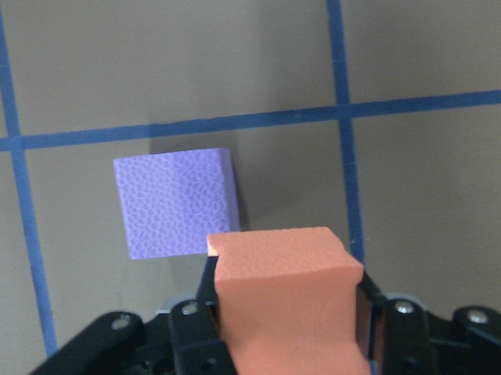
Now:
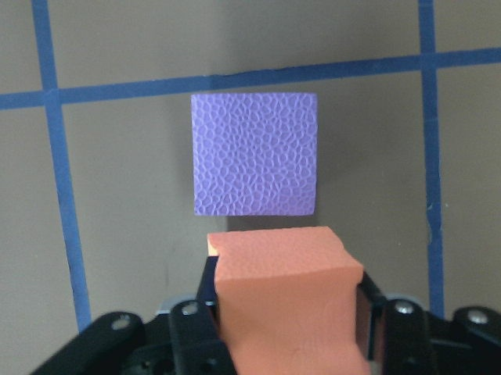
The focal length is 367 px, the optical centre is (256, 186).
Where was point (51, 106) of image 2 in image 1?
[15, 151]
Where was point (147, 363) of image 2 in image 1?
on the gripper
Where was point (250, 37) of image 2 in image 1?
[184, 91]
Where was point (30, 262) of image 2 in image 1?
[1, 284]
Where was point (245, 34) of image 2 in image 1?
[180, 89]
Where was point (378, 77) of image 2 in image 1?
[299, 126]
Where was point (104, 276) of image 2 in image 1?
[64, 297]
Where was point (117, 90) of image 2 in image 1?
[71, 138]
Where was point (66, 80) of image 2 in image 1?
[27, 129]
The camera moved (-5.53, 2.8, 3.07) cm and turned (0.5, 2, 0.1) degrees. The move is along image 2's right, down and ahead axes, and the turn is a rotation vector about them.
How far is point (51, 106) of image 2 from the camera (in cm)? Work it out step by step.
In image 1: (15, 151)
Lens distortion: small
With the camera's turn undone = (15, 151) rotated by (-0.5, -2, -0.1) degrees = (-4, 154)
Disparity in x = -4 − 51 = -55 px
Pixels from centre = -4 − 256 = -260 px
Depth = (focal length × move right − pixels from centre × move ahead) / disparity = (367 × (-5.53) − (-260) × 3.07) / (-55) = (-2029.51 − (-798.2)) / (-55) = -1231.31 / (-55) = 22.4 cm
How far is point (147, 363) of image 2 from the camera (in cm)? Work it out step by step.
In image 1: it moves with the camera, so can't triangulate
Depth by eye ≈ 10.0 cm
